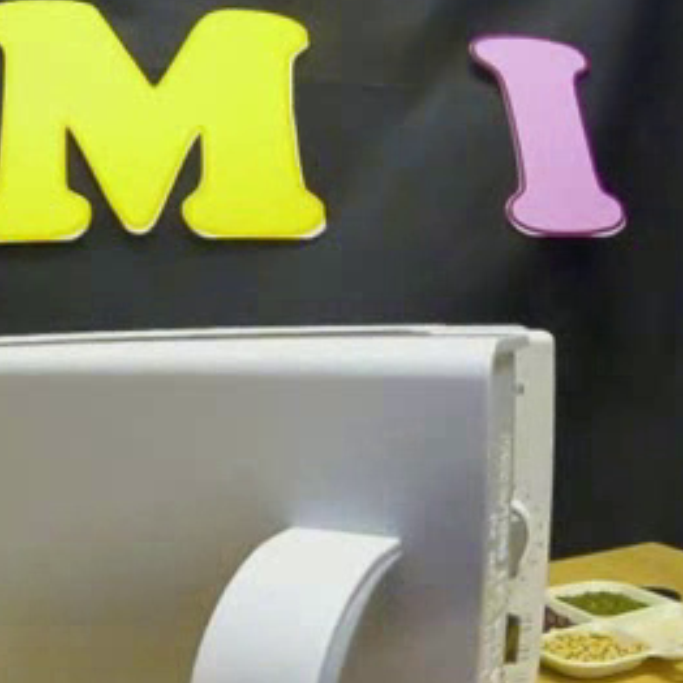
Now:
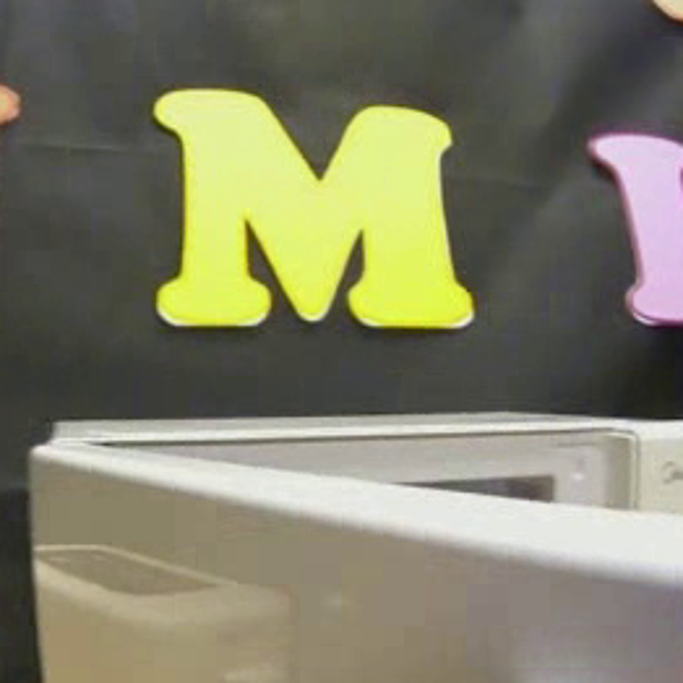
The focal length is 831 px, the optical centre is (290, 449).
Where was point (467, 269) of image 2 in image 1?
[321, 176]
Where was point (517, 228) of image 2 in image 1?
[381, 133]
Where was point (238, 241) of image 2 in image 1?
[58, 150]
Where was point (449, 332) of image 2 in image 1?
[299, 243]
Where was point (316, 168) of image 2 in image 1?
[151, 73]
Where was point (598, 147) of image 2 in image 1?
[479, 49]
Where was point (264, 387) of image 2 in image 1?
[87, 306]
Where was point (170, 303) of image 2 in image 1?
out of view
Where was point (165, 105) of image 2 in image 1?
out of view
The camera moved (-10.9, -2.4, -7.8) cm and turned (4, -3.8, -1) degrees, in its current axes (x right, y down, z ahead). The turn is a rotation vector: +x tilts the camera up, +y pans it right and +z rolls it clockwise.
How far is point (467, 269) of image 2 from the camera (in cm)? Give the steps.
Same point in image 1: (321, 176)
Lens distortion: too large to triangulate
Estimated depth: about 88.2 cm
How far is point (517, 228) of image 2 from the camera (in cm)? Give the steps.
Same point in image 1: (381, 133)
Lens distortion: too large to triangulate
Estimated depth: about 89.8 cm
